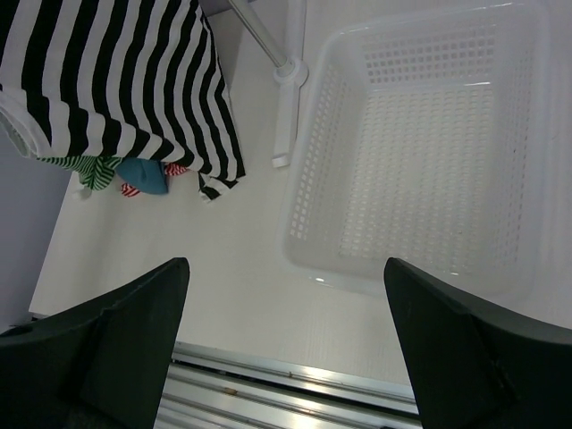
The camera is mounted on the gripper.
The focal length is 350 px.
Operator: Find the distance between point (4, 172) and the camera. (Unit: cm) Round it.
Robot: 76 cm
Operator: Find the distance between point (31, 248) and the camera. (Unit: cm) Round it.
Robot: 81 cm
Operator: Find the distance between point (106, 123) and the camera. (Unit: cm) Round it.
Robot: 39 cm
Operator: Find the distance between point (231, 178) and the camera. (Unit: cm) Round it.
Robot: 59 cm
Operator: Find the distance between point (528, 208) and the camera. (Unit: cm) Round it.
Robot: 32 cm
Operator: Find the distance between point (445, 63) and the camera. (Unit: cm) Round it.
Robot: 46 cm
